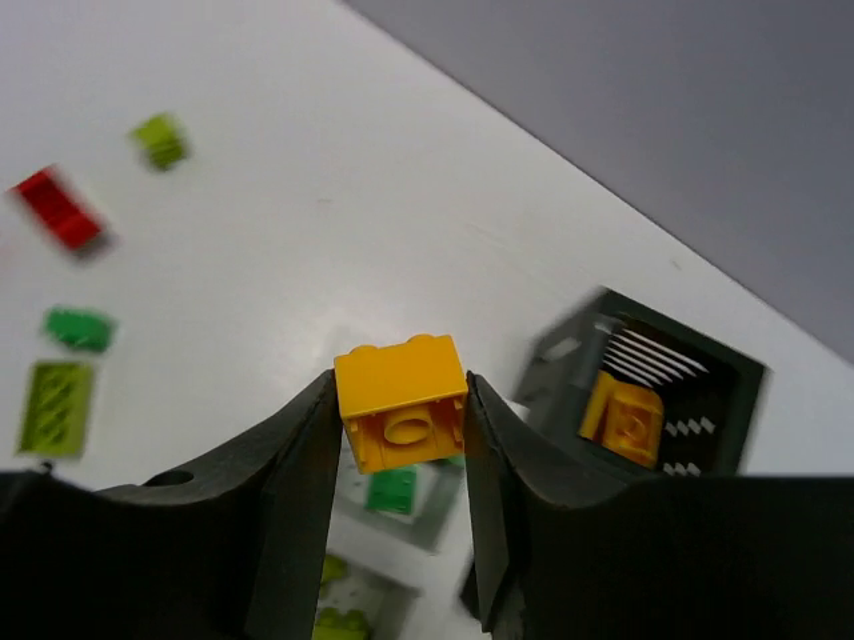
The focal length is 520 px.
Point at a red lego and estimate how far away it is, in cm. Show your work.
Pixel: (43, 192)
Edges: (31, 177), (85, 243)
Size in the image = sqrt((85 - 31)**2 + (243 - 177)**2) = 85 px
Actual size ~ 5.8 cm
Depth = focal length * actual size / size in the image = 520 * 5.8 / 85 = 35.5 cm
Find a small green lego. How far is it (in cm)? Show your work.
Pixel: (60, 386)
Edges: (48, 457), (63, 362)
Size in the image = sqrt((63 - 48)**2 + (457 - 362)**2) = 96 px
Actual size ~ 6.4 cm
Depth = focal length * actual size / size in the image = 520 * 6.4 / 96 = 34.7 cm
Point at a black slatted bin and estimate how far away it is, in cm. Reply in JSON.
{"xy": [707, 386], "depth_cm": 31.6}
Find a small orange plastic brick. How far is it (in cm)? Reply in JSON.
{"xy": [402, 392], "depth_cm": 13.4}
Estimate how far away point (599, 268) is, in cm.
44.5
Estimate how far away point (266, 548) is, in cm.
7.1
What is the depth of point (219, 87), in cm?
44.9
